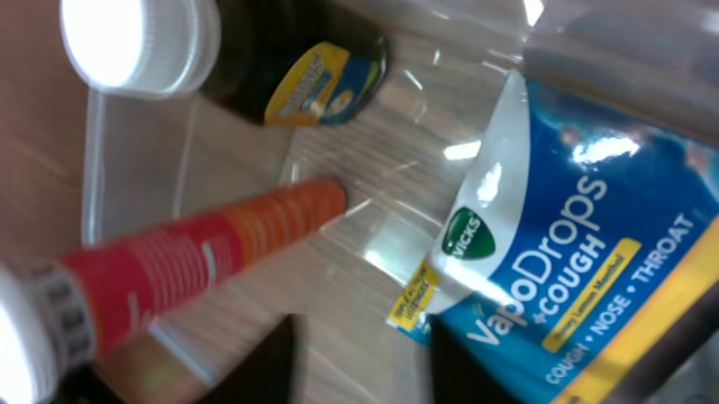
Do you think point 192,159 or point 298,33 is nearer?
point 298,33

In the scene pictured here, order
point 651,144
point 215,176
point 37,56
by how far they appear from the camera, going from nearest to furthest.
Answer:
point 651,144 < point 215,176 < point 37,56

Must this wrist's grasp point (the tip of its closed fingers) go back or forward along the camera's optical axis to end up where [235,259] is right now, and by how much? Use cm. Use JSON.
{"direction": "forward", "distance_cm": 3.0}

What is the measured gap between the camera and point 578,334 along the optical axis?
0.402 feet

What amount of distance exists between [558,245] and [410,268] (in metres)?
0.082

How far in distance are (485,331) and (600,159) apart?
0.072 m

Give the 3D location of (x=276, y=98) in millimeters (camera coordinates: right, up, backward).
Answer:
(-26, 34, -120)

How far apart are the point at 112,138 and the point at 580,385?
32.1 centimetres

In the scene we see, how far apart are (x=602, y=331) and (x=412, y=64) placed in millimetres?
128

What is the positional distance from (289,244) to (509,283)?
8.6 cm

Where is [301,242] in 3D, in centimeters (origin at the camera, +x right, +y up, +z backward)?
(-3.2, -2.5, -21.4)

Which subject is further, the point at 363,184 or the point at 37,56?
the point at 37,56

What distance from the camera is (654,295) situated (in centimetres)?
11.1

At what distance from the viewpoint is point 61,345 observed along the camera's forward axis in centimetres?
7.6

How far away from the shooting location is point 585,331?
121mm

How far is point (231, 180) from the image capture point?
229mm

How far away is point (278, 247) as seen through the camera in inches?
5.75

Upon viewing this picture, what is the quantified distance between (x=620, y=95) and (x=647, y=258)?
0.063 meters

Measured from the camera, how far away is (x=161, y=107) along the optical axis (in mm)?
243

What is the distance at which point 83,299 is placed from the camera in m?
0.082

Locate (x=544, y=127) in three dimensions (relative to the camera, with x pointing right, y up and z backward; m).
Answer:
(0.059, 0.023, -0.114)

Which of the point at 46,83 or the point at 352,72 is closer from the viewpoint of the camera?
the point at 352,72

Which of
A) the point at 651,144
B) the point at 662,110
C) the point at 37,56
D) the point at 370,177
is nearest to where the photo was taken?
the point at 651,144

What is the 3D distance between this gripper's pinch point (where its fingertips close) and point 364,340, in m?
0.123

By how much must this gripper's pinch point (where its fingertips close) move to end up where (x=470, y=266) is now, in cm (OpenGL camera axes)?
(4.2, 1.1, -3.7)

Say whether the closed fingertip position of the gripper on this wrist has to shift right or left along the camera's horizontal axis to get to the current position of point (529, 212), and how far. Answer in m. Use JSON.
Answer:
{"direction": "right", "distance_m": 0.057}

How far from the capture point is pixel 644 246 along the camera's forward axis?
10.8 centimetres
